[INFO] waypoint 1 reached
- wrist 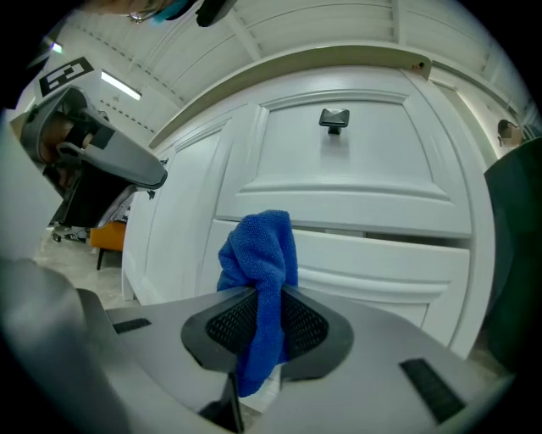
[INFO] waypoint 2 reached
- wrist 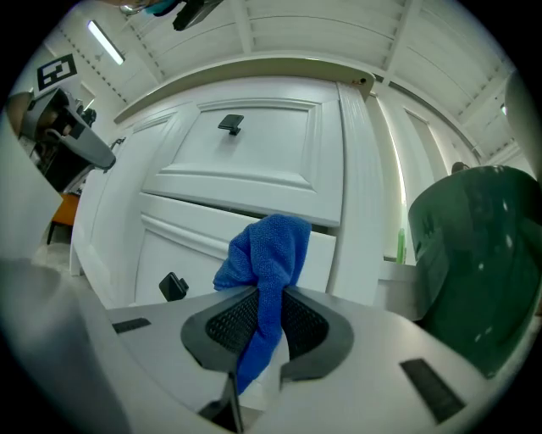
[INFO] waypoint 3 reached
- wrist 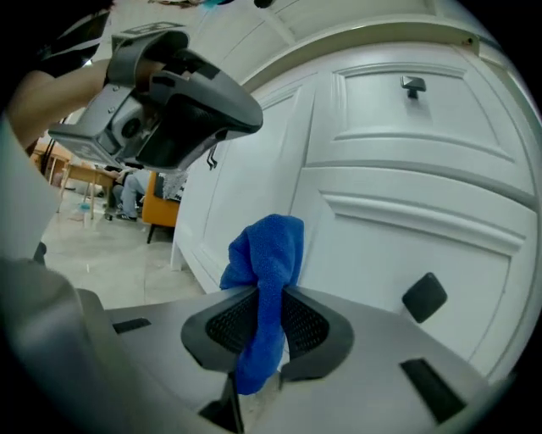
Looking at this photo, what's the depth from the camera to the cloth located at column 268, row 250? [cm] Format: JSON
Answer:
{"estimate_cm": 10.2}
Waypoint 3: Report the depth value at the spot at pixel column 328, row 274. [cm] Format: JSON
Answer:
{"estimate_cm": 11.4}
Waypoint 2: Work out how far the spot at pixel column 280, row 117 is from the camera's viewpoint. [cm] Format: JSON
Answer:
{"estimate_cm": 15.9}
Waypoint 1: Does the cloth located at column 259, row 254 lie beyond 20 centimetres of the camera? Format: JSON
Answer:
{"estimate": false}
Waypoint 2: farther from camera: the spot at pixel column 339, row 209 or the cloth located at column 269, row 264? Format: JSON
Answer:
{"estimate": "spot at pixel column 339, row 209"}
